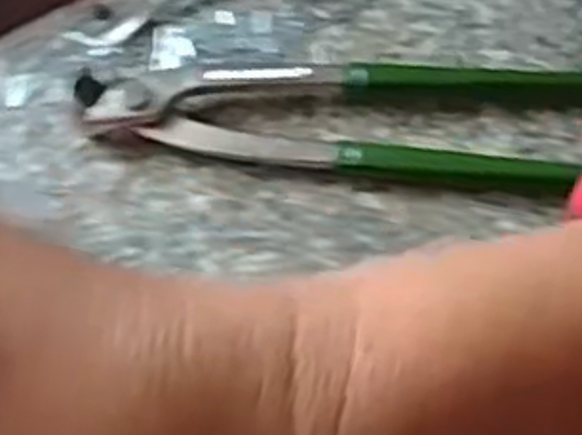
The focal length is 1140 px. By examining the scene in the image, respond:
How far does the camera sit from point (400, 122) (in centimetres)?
43.7

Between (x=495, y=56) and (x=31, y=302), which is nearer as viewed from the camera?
(x=31, y=302)

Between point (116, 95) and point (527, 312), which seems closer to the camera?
point (527, 312)

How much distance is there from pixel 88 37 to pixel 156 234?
93 millimetres

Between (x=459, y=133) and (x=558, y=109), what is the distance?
3.9cm

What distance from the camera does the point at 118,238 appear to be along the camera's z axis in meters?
0.42

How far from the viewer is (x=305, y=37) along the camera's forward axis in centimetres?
45.2

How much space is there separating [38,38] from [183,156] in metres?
0.09

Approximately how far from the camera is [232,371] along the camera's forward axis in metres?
0.18

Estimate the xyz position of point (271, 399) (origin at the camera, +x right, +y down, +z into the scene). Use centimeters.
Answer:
(-0.3, 2.8, 17.9)

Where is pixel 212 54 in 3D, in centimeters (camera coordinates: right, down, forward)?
(-3.1, -6.5, 45.5)

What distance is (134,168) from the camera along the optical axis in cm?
43.5

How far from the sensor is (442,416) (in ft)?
0.61

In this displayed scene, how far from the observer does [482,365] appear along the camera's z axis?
18.6 cm

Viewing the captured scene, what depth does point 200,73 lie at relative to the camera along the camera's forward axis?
0.44m

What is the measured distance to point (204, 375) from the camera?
0.18 metres

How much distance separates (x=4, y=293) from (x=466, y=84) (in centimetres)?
28.2

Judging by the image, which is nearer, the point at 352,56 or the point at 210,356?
the point at 210,356

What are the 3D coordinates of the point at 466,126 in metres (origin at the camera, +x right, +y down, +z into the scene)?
(0.068, -0.035, 0.437)

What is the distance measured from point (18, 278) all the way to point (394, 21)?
0.989ft

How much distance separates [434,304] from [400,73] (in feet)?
0.83
